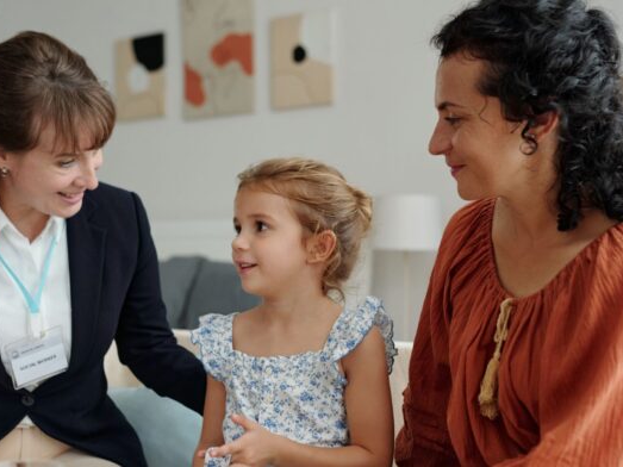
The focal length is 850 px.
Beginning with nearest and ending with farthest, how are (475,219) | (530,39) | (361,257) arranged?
(530,39) < (475,219) < (361,257)

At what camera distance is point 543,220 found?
1.29 metres

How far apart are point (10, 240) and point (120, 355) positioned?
14.1 inches

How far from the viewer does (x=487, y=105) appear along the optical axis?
1201 mm

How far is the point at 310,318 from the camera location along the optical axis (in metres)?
1.59

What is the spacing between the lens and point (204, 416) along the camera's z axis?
1618mm

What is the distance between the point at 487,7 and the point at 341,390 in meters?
0.72

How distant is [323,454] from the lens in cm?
146

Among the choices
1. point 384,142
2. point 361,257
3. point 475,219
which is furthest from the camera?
point 384,142

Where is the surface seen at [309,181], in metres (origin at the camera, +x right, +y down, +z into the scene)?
(0.00, -0.10, 1.60)

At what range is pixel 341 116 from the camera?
451cm

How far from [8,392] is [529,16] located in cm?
112

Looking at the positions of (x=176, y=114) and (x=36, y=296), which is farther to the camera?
(x=176, y=114)

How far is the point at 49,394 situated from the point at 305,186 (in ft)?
2.06

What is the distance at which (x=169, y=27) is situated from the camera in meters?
5.11

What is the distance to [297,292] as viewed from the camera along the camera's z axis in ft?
5.30

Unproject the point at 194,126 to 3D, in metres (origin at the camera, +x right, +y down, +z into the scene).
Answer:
(-0.70, -0.63, 5.02)

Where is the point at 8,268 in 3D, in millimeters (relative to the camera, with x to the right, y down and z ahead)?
(-578, 67, 1599)

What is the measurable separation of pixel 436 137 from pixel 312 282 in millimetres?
464

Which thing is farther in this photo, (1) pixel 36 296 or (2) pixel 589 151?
(1) pixel 36 296

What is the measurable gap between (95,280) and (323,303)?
0.45 metres

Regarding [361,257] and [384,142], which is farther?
[384,142]

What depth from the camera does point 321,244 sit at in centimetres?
162
